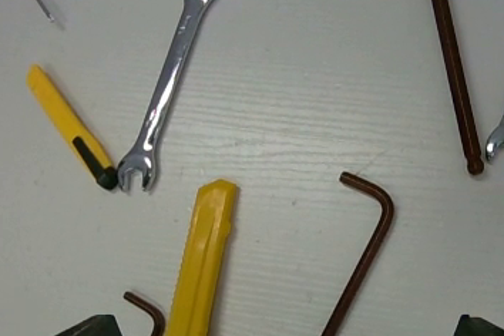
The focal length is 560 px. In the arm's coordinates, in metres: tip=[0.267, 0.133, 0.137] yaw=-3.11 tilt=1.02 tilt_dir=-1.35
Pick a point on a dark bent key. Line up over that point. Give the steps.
Dark bent key: at (340, 305)
Where the gripper would land: (369, 327)
Error right in the image ~ -0.014 m
Error up in the image ~ 0.010 m
Image right, in the arm's axes = (cos(yaw), sin(yaw)) = (cos(-3.11), sin(-3.11)) = (-1.000, -0.032)
Image up, in the arm's axes = (-sin(yaw), cos(yaw)) = (0.032, -1.000)
Move = error right * image right + error up * image up = -0.014 * (-1.000, -0.032) + 0.010 * (0.032, -1.000) = (0.014, -0.010) m
New position = tip + move = (0.267, 0.133) + (0.014, -0.010) = (0.281, 0.123) m
Length of the move = sqrt(0.014**2 + (-0.010)**2) = 0.017 m
Lined up before moving (within 0.02 m)? 0.017 < 0.02, so yes
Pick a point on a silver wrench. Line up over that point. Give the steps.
Silver wrench: at (171, 70)
Where the gripper would land: (369, 327)
Error right in the image ~ -0.112 m
Error up in the image ~ 0.149 m
Image right, in the arm's axes = (cos(yaw), sin(yaw)) = (cos(-3.11), sin(-3.11)) = (-1.000, -0.032)
Image up, in the arm's axes = (-sin(yaw), cos(yaw)) = (0.032, -1.000)
Move = error right * image right + error up * image up = -0.112 * (-1.000, -0.032) + 0.149 * (0.032, -1.000) = (0.117, -0.145) m
New position = tip + move = (0.267, 0.133) + (0.117, -0.145) = (0.384, -0.012) m
Length of the move = sqrt(0.117**2 + (-0.145)**2) = 0.186 m
Lined up before moving (within 0.02 m)? 0.186 >= 0.02, so no
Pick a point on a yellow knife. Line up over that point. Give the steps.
Yellow knife: at (195, 296)
Where the gripper would land: (369, 327)
Error right in the image ~ -0.090 m
Error up in the image ~ 0.016 m
Image right, in the arm's axes = (cos(yaw), sin(yaw)) = (cos(-3.11), sin(-3.11)) = (-1.000, -0.032)
Image up, in the arm's axes = (-sin(yaw), cos(yaw)) = (0.032, -1.000)
Move = error right * image right + error up * image up = -0.090 * (-1.000, -0.032) + 0.016 * (0.032, -1.000) = (0.091, -0.013) m
New position = tip + move = (0.267, 0.133) + (0.091, -0.013) = (0.358, 0.120) m
Length of the move = sqrt(0.091**2 + (-0.013)**2) = 0.092 m
Lined up before moving (within 0.02 m)? 0.092 >= 0.02, so no
